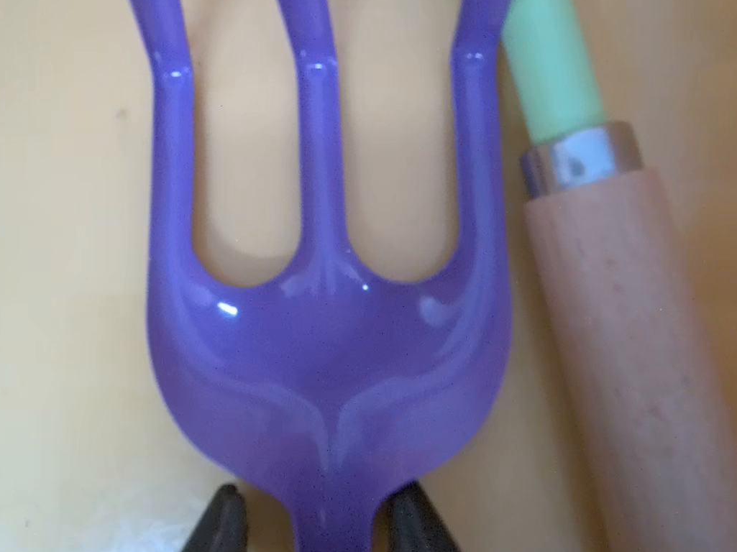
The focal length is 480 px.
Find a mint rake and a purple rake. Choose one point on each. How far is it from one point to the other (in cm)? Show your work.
Mint rake: pixel (631, 371), depth ≈ 7.8 cm
Purple rake: pixel (324, 351), depth ≈ 9.3 cm
Offset in the image plane ≈ 5.0 cm
Depth offset = 9.3 - 7.8 = 1.5 cm
Total distance = sqrt(offset in the image plane^2 + depth offset^2) = sqrt(5.0^2 + 1.5^2) = 5.2 cm
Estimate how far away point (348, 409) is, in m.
0.09
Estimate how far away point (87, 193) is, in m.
0.10
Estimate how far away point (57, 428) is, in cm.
10.3
